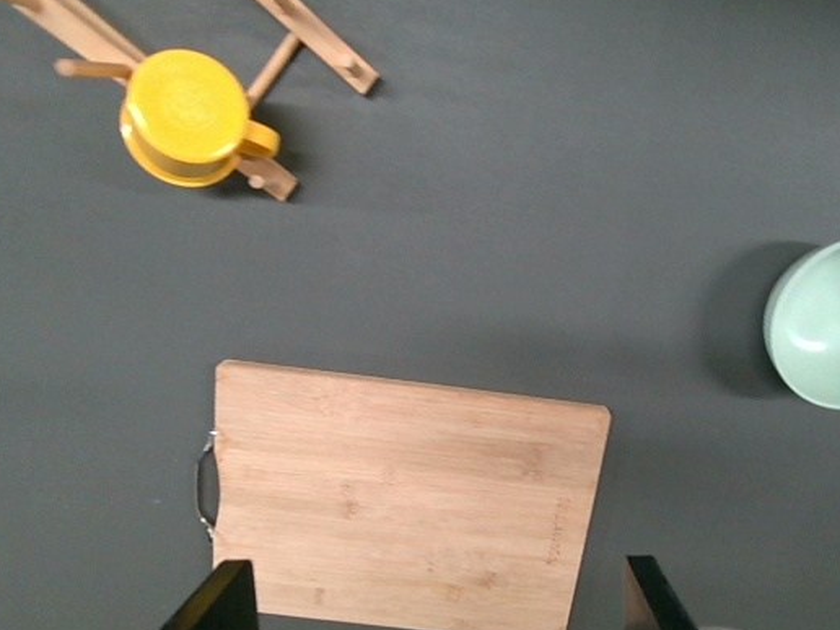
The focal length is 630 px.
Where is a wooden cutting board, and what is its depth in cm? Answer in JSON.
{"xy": [396, 503], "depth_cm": 55.6}
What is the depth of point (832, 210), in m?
0.51
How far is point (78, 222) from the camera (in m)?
0.50
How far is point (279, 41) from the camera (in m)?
0.46
